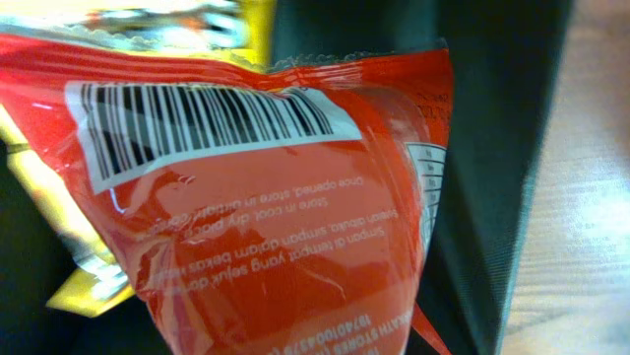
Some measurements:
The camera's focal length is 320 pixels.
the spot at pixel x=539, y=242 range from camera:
19.4 centimetres.
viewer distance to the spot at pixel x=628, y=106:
16.1 centimetres.
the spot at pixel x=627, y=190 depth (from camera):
18.1 centimetres.
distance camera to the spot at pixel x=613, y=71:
15.3 centimetres.
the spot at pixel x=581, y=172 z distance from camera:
17.5 centimetres.
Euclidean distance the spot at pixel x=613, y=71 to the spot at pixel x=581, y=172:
5.3 centimetres.
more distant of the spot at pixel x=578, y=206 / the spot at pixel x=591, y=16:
The spot at pixel x=578, y=206.
